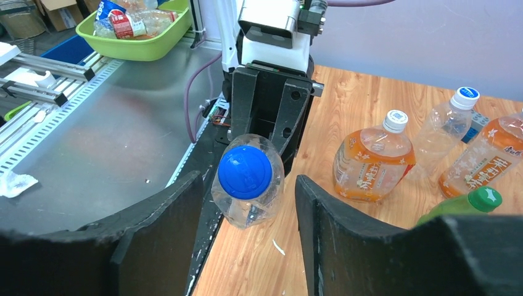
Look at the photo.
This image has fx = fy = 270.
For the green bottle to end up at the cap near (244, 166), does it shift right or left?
left

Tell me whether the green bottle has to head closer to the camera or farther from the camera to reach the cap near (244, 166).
closer

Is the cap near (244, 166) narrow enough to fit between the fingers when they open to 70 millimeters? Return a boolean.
true

